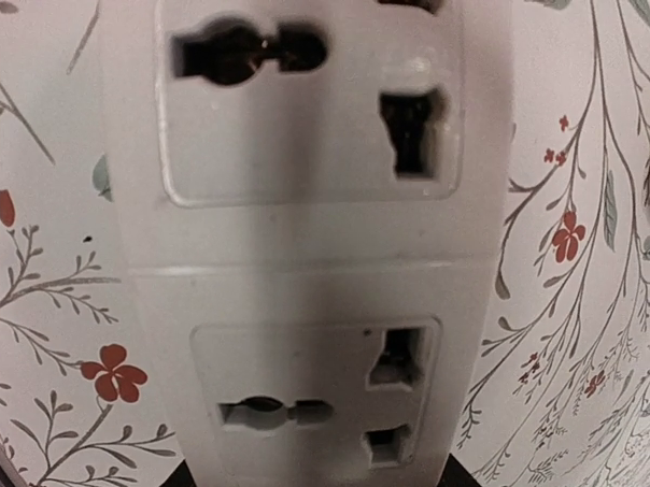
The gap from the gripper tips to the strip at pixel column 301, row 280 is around 6.6 centimetres.
